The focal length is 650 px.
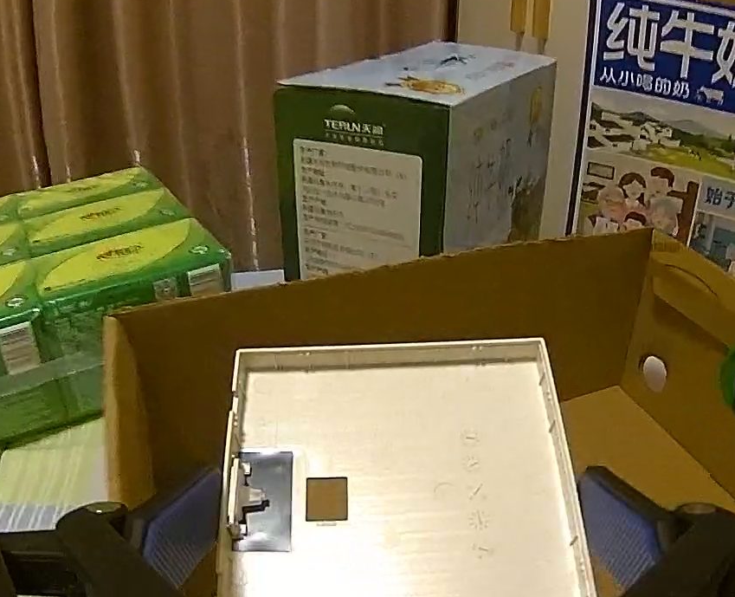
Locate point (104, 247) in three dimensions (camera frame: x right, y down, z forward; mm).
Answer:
(-188, -37, 435)

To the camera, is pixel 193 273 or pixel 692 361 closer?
pixel 692 361

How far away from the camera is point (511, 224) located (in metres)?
0.531

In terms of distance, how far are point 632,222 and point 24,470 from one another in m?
0.541

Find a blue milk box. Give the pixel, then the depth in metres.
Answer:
[705,139], 0.494 metres

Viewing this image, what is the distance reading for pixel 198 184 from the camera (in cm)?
139.3

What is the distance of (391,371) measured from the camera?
0.584 feet

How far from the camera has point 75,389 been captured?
1.306ft

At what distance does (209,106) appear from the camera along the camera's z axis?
1.316 metres

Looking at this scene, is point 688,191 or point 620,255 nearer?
point 620,255

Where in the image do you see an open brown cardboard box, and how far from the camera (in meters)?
(385,287), 0.337 meters

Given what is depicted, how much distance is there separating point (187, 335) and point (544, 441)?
0.658 feet

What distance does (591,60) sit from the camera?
0.516m

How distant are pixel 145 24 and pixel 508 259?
3.754 feet

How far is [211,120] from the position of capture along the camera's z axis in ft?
4.358

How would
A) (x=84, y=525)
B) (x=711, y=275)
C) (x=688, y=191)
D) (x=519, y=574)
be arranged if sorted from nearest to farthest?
(x=84, y=525) < (x=519, y=574) < (x=711, y=275) < (x=688, y=191)

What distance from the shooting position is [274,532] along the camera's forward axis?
149 millimetres

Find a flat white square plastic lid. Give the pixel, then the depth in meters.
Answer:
(411, 486), 0.155 meters

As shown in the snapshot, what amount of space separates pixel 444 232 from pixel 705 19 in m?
0.305

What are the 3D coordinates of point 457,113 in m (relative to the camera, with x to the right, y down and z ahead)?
(0.052, -0.110, 0.369)
